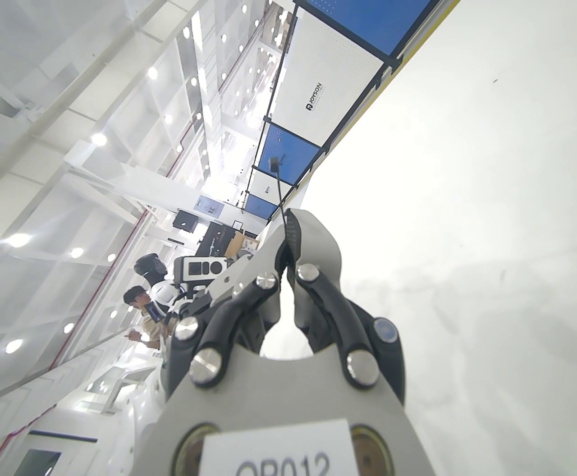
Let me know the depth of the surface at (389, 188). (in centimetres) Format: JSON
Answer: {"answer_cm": 27.5}
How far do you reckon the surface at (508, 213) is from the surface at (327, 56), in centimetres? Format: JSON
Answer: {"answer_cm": 266.6}
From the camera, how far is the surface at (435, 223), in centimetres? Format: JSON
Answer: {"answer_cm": 18.7}
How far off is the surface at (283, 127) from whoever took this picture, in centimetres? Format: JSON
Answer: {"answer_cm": 311.5}
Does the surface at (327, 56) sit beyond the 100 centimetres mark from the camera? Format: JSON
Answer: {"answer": true}
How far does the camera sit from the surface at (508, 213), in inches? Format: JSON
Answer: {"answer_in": 5.4}
